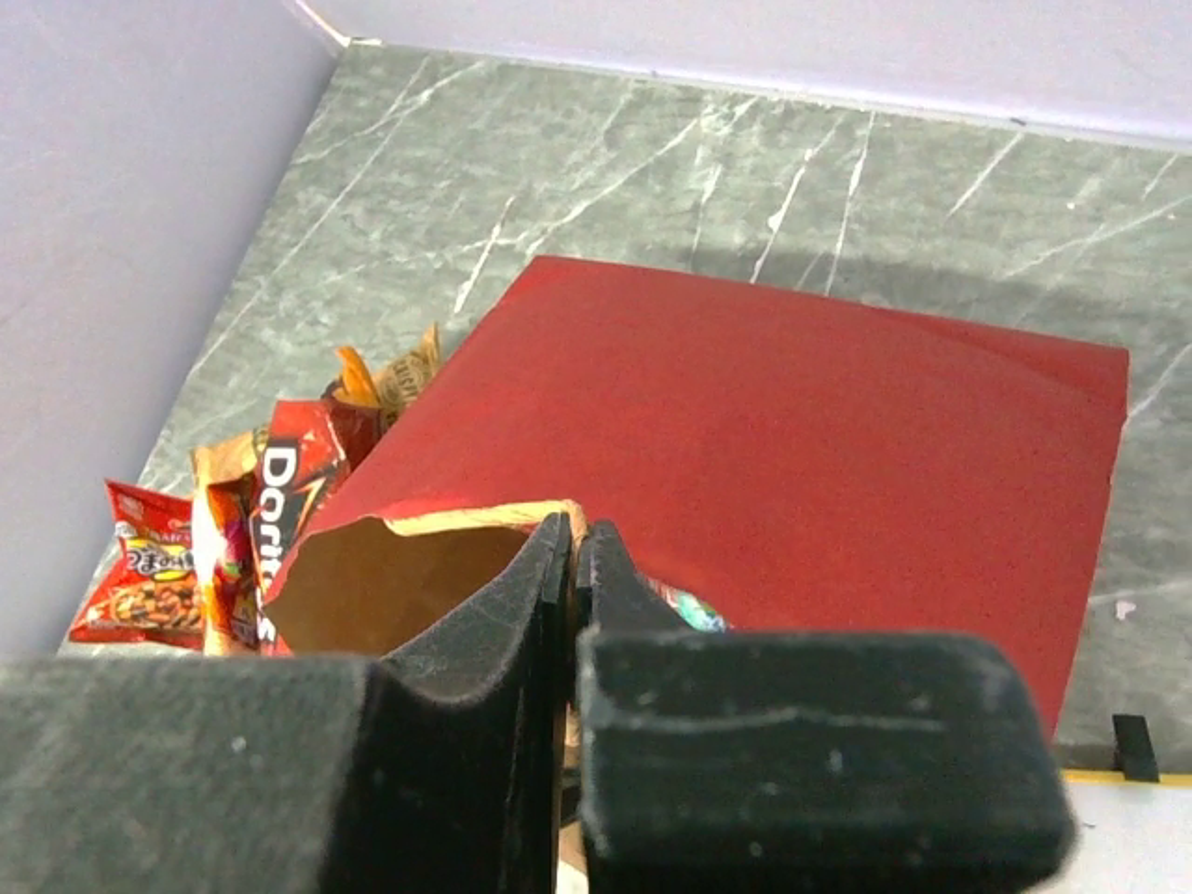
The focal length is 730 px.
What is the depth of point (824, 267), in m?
0.477
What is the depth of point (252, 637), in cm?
48.7
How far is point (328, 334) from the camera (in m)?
0.645
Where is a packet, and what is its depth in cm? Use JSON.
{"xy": [142, 604], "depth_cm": 54.7}
